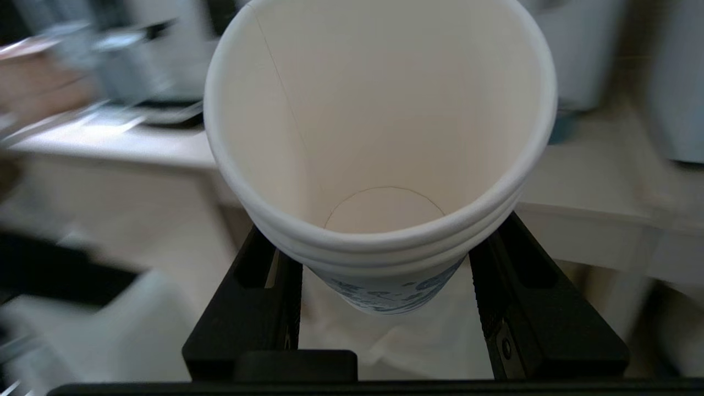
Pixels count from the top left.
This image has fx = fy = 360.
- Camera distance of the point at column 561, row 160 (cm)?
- 58.5 centimetres
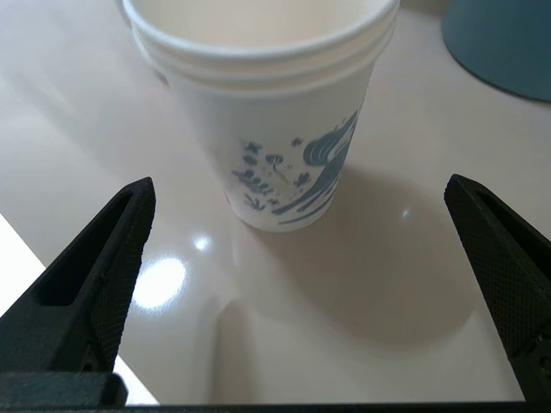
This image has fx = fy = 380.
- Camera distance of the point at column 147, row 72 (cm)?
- 26.4 centimetres
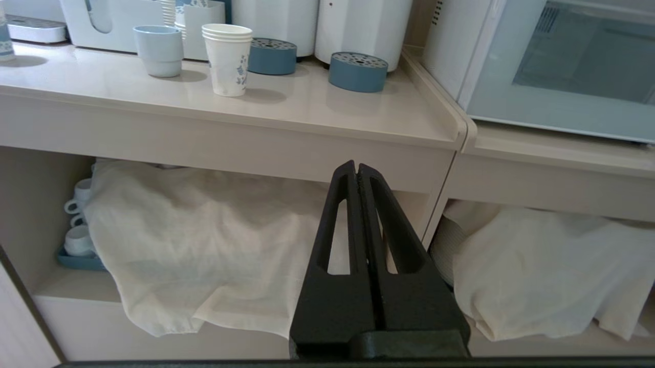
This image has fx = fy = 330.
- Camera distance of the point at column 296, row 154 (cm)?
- 53.3 centimetres
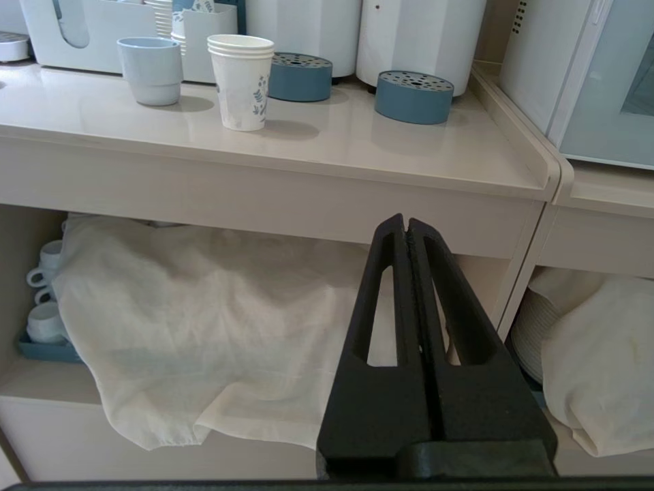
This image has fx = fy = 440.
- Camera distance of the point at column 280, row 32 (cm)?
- 74.3 centimetres
